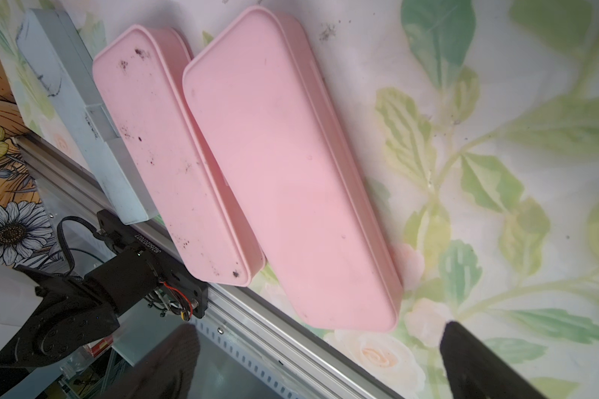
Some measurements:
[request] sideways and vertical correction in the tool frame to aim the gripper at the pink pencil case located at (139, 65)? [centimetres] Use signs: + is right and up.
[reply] [-12.5, 7.9]
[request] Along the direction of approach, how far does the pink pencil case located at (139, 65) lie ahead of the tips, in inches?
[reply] 5.1
